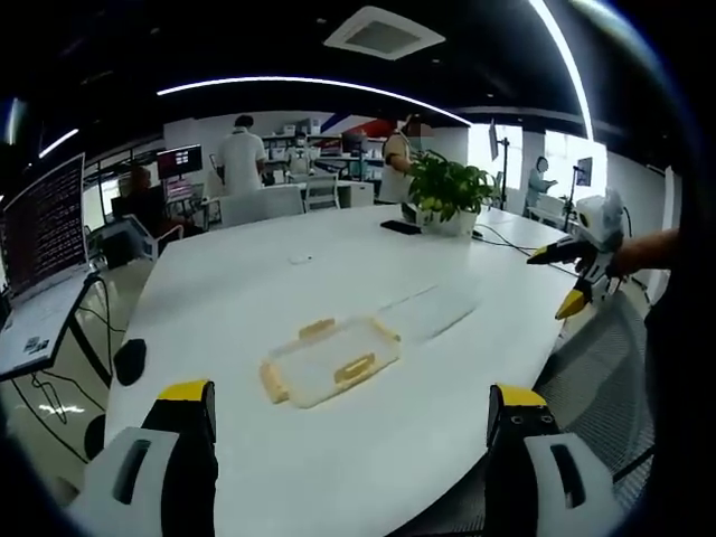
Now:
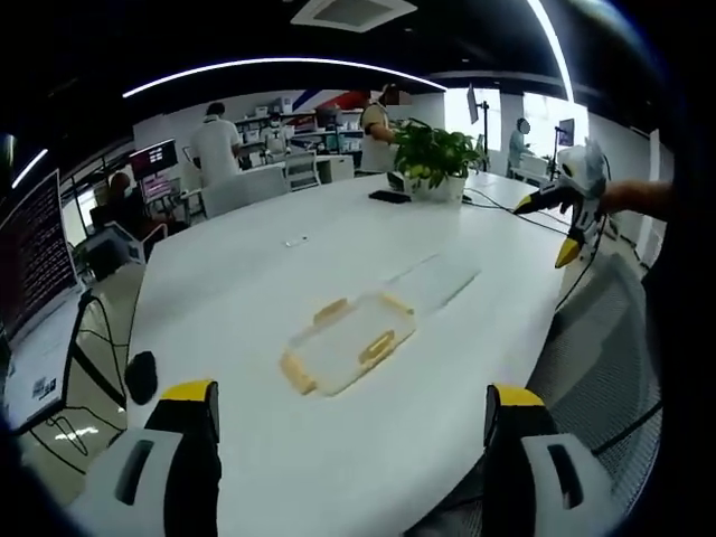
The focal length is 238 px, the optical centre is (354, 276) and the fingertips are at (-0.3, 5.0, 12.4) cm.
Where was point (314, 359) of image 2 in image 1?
[293, 372]
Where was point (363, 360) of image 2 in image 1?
[338, 380]
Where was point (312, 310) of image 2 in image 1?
[300, 325]
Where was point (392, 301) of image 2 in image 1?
[378, 327]
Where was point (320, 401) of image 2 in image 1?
[292, 412]
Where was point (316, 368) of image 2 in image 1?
[292, 381]
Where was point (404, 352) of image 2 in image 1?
[386, 377]
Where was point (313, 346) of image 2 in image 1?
[295, 359]
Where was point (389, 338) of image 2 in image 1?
[368, 362]
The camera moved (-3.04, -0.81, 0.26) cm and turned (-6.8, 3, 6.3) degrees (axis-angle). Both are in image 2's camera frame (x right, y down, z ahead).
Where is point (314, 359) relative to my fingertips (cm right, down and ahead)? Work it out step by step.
Same point in image 1: (293, 372)
Lens distortion: too large to triangulate
Estimated depth ≈ 29.8 cm
Right of the camera ≈ -5.3 cm
Down from the camera ≈ 11.0 cm
Offset = (right, down, depth) - fingertips = (-5.3, 11.0, 29.8) - (-0.3, 5.0, 12.4) = (-5.0, 6.0, 17.4) cm
Between the fingers? no
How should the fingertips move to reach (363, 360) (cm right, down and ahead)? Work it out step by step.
Same point in image 1: (338, 380)
Lens distortion: small
Without the rotation = (338, 380) rotated by (6.8, -3, -6.3) degrees = (336, 350)
Disparity in x = 336 - 363 = -27 px
Pixels from centre = 336 - 354 = -18 px
Depth = (focal length · move right - pixels from centre · move ahead) / disparity = (238 · (-3.04) - (-18) · 0.26) / (-27) = (-723.52 - (-4.68)) / (-27) = -718.84 / (-27) = 26.6 cm
Right of the camera ≈ 1.0 cm
Down from the camera ≈ 9.9 cm
Offset = (right, down, depth) - fingertips = (1.0, 9.9, 26.6) - (-0.3, 5.0, 12.4) = (1.3, 4.9, 14.2) cm
Between the fingers? no
